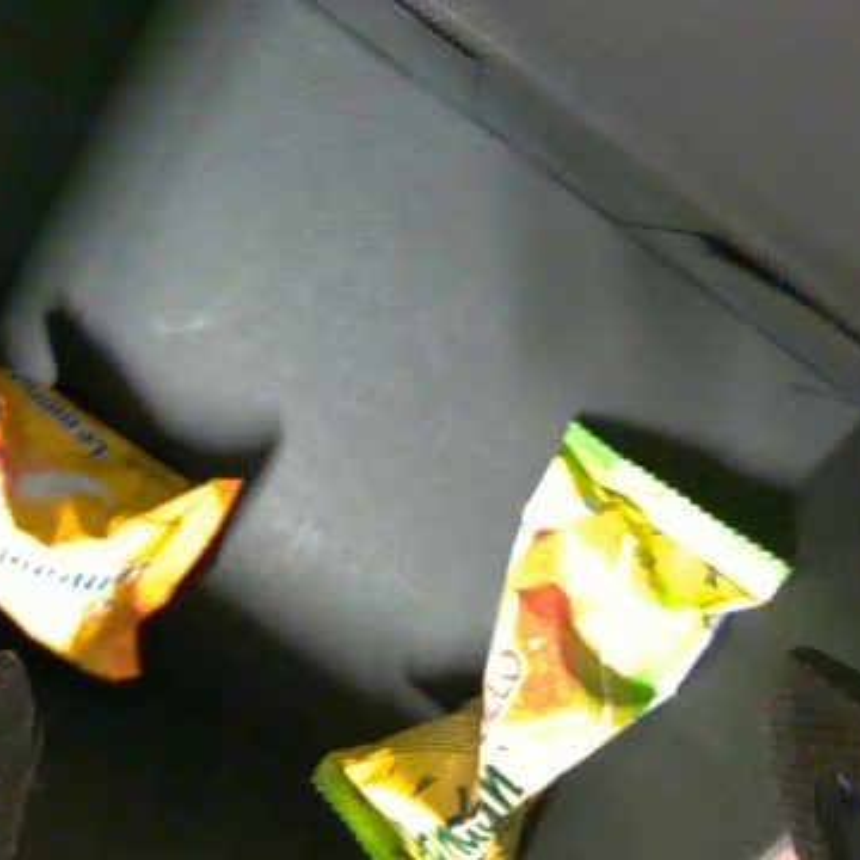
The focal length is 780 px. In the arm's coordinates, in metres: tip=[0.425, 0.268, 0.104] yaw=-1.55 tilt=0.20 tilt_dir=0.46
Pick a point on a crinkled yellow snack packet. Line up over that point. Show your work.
Crinkled yellow snack packet: pixel (72, 526)
Spot straight below the gripper: (426, 459)
Offset right in the image ≈ -0.080 m
Offset up in the image ≈ -0.009 m
Image right, in the arm's axes = (cos(yaw), sin(yaw)) = (cos(-1.55), sin(-1.55)) = (0.021, -1.000)
Image up, in the arm's axes = (-sin(yaw), cos(yaw)) = (1.000, 0.021)
Move = offset right × image right + offset up × image up = -0.080 × (0.021, -1.000) + (-0.009) × (1.000, 0.021) = (-0.011, 0.080) m
Goal = tip + move = (0.425, 0.268) + (-0.011, 0.080) = (0.414, 0.348) m
Distance to move = √((-0.011)² + 0.080²) = 0.081 m
Lined up before moving (within 0.02 m)? 0.081 ≥ 0.02, so no
